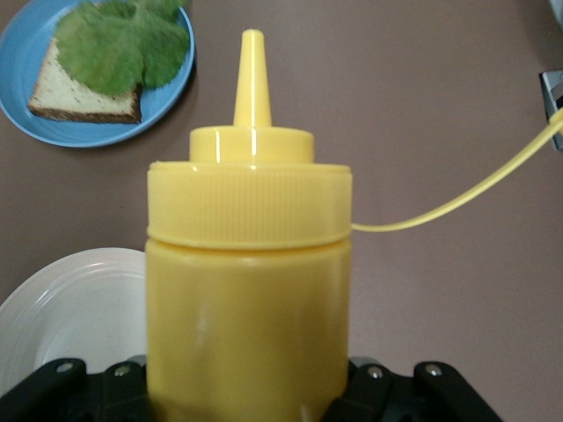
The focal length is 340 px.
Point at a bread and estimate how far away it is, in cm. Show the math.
Pixel: (59, 98)
Opposite edges: (38, 74), (140, 110)
Span in pixels = √((140 − 38)² + (110 − 74)²) = 108 px
Real span ≈ 11.1 cm
Distance = focal length × real span / span in pixels = 340 × 11.1 / 108 = 34.9 cm
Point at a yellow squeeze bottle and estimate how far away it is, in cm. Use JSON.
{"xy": [249, 243], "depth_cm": 7.3}
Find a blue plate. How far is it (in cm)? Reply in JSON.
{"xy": [24, 41], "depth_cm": 34.8}
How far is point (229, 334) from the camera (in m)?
0.077
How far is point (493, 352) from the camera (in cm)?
27.9
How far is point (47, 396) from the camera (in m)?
0.091
